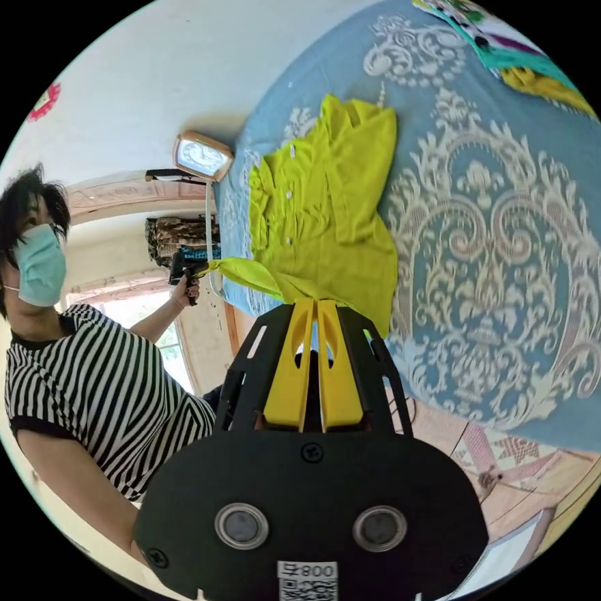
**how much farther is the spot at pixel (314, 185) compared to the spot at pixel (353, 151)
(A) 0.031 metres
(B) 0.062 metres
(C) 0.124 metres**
(C)

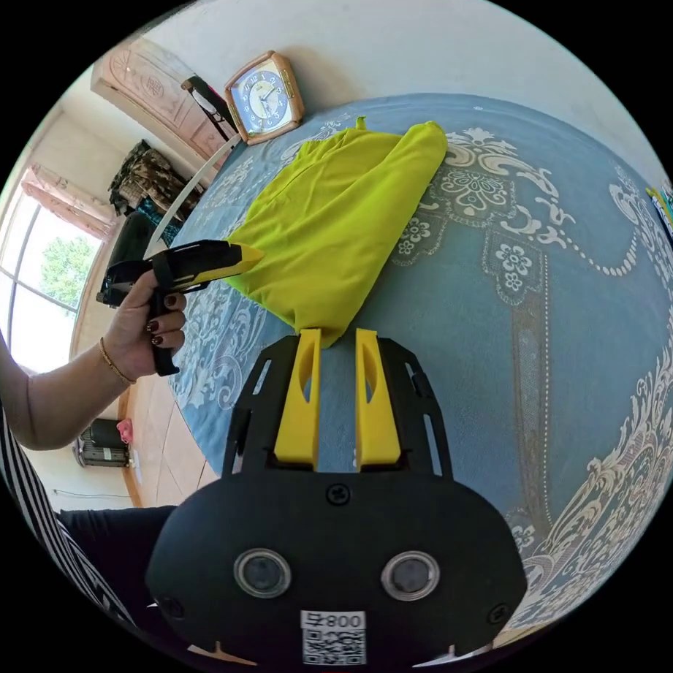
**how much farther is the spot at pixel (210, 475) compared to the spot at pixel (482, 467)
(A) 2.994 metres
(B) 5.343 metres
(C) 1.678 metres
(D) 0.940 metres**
(D)

